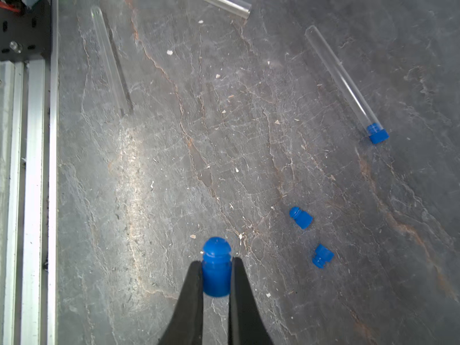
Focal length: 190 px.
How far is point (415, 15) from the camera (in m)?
0.26
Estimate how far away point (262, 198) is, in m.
0.23
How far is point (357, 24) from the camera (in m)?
0.26
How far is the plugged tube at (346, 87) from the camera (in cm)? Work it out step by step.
Actual span ≈ 16.6 cm
Edge pixels: (307, 28), (382, 141)
Span in the image = √((382 − 307)² + (141 − 28)²) = 136 px
Distance = focal length × actual span ÷ span in the image = 190 × 16.6 ÷ 136 = 23.2 cm
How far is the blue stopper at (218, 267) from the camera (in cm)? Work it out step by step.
Actual span ≈ 1.4 cm
Edge pixels: (201, 267), (231, 267)
Span in the image = 231 − 201 = 30 px
Distance = focal length × actual span ÷ span in the image = 190 × 1.4 ÷ 30 = 8.9 cm
